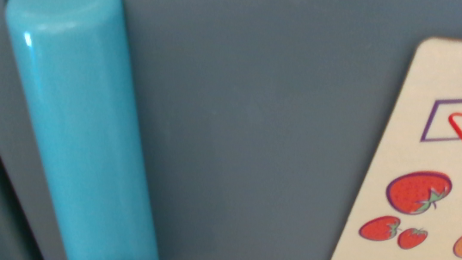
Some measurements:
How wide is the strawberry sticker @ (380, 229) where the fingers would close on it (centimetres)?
Around 1.0 cm across.
